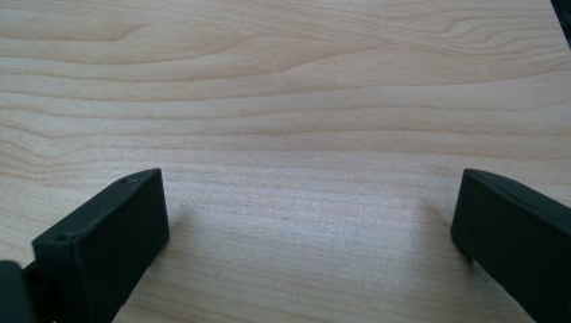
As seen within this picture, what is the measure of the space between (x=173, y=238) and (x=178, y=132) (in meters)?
0.041

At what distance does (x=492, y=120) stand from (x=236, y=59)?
110 mm

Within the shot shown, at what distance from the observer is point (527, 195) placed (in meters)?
0.067

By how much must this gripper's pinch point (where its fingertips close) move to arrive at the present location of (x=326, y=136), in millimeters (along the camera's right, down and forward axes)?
(7, -16, 1)

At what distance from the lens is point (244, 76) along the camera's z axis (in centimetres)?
12.7

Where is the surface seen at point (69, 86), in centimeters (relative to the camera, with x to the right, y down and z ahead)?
(-9.2, -3.2, 12.4)

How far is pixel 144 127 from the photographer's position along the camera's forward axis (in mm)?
115

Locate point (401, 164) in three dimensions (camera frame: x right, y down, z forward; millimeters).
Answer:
(43, 1, 108)

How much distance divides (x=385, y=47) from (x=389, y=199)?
7.4 cm

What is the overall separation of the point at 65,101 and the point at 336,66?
0.379 feet

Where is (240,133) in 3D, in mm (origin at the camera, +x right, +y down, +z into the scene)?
(-17, -11, 114)

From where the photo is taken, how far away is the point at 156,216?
7.8cm

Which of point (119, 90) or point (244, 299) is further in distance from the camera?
point (119, 90)

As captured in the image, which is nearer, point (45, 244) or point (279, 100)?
point (45, 244)

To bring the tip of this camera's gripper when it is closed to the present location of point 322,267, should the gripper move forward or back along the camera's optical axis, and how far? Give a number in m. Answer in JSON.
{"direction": "back", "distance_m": 0.020}

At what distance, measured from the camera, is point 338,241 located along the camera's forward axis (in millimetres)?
96

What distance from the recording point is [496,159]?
0.358ft

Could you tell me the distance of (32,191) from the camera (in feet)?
0.338

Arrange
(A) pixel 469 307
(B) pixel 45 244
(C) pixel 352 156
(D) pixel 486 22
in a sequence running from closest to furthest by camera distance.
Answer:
(B) pixel 45 244 < (A) pixel 469 307 < (C) pixel 352 156 < (D) pixel 486 22

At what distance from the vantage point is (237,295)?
0.088 m

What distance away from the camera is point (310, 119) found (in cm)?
11.7

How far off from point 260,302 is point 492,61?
0.141 metres

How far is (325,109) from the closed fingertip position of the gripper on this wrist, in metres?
0.029

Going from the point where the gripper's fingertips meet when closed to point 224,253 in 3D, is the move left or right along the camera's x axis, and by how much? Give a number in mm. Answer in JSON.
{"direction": "left", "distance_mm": 28}

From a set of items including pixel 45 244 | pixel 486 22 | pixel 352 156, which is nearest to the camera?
pixel 45 244

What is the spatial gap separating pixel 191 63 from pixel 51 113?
60mm

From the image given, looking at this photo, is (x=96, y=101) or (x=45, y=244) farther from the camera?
(x=96, y=101)
